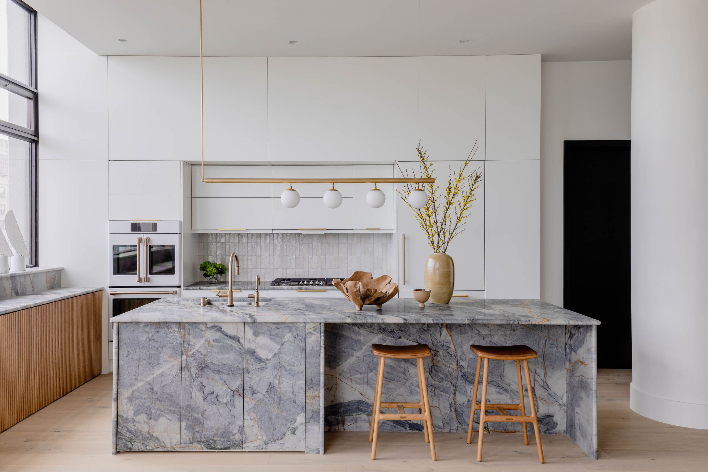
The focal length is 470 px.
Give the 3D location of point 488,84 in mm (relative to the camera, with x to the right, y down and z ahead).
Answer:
(1279, -1444, 4483)

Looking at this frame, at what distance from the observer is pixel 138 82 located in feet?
14.9

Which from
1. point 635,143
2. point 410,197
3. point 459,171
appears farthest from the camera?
point 459,171

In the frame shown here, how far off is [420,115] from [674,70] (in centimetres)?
202

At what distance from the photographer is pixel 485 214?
14.8ft

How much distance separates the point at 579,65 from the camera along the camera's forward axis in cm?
473

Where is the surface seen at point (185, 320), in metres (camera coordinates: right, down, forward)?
(-0.98, 0.49, 2.77)

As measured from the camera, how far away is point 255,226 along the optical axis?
15.8 ft

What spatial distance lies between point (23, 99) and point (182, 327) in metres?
3.12

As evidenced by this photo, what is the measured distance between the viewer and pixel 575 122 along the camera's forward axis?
4745 mm

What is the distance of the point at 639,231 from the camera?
11.7 feet

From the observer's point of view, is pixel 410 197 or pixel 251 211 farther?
pixel 251 211

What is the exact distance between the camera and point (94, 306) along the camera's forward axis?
4.45 metres

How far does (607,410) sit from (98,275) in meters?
4.61

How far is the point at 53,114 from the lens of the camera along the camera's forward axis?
454 centimetres

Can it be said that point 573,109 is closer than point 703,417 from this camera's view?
No

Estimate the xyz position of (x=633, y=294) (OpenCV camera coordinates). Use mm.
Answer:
(2169, 450, 3665)

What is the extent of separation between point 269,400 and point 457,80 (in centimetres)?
332

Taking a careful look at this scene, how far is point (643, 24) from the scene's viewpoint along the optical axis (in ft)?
11.7

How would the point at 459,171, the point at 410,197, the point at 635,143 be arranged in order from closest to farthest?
the point at 410,197 < the point at 635,143 < the point at 459,171

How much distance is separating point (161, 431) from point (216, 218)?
2374 millimetres

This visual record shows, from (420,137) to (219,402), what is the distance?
2933 mm

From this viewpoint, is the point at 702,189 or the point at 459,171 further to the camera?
the point at 459,171
